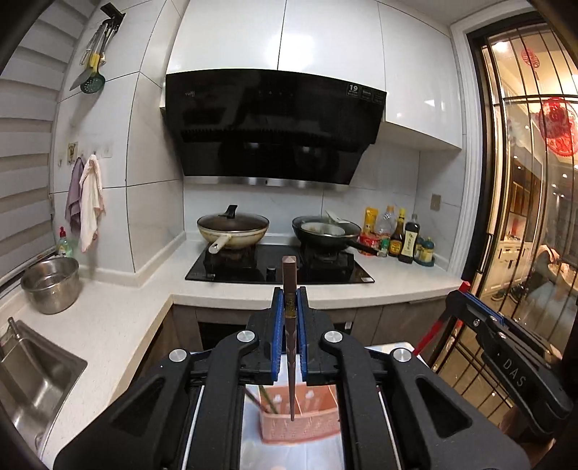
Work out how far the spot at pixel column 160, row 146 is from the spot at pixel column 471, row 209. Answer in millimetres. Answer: The distance is about 1474 millimetres.
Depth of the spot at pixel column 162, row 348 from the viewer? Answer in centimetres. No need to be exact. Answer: It's roughly 55 centimetres from the lens.
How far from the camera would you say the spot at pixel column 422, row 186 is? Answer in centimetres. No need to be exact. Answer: Close to 124 centimetres.
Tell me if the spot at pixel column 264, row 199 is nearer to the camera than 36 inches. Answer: No
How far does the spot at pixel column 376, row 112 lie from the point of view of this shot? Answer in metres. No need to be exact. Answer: Estimated at 0.77 metres.
